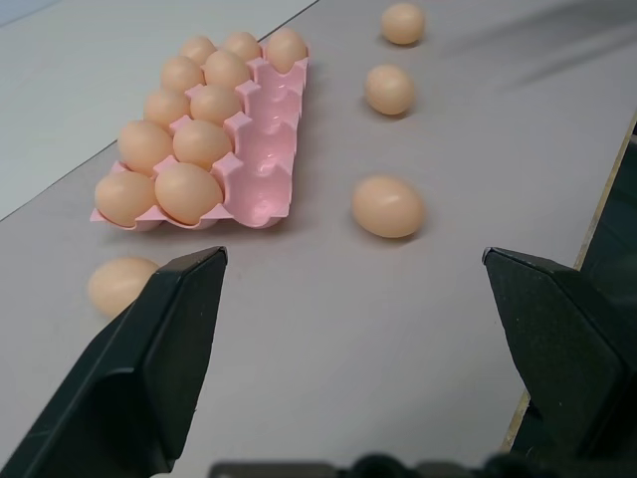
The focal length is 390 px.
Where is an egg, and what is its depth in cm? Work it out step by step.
Position in the image: (388, 208)
Opposite edges: (351, 206), (424, 206)
Size in pixels = 424 − 351 = 73 px
True size ≈ 4.5 cm
Distance from the camera = focal length × true size ÷ size in pixels = 390 × 4.5 ÷ 73 = 24.0 cm
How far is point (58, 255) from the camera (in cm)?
27.3
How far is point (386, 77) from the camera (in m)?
0.318
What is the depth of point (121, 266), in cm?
22.9
